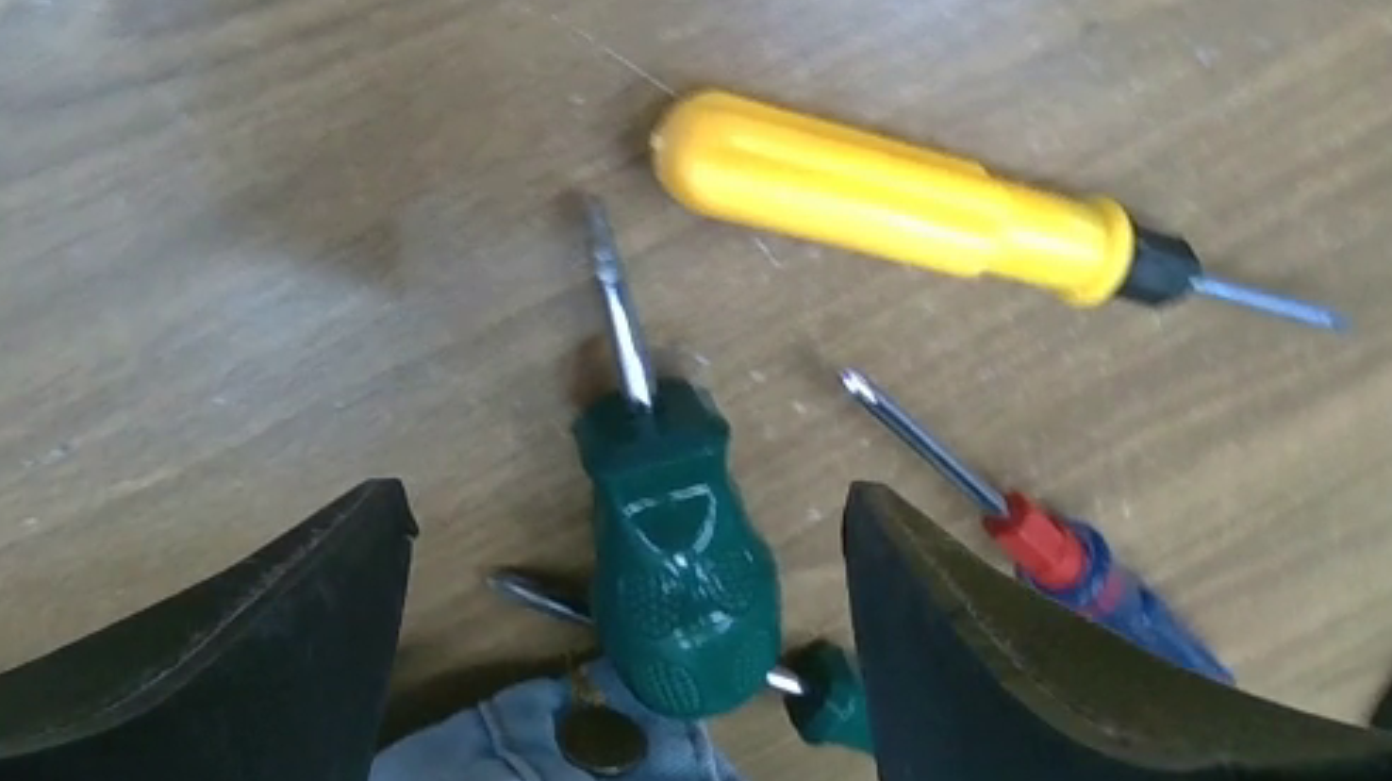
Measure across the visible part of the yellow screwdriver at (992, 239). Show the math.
True size ≈ 1.7 cm
Edges: (983, 277), (1008, 175)
Size in pixels = √((1008 - 983)² + (277 - 175)²) = 105 px
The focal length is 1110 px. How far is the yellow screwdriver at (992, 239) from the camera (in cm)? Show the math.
Depth = focal length × true size / size in pixels = 1110 × 1.7 / 105 = 18.0 cm
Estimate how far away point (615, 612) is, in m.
0.190
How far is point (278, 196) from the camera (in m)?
0.163
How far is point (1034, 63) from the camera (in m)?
0.181
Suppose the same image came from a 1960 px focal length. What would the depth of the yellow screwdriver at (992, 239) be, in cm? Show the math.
Depth = focal length × true size / size in pixels = 1960 × 1.7 / 105 = 31.7 cm
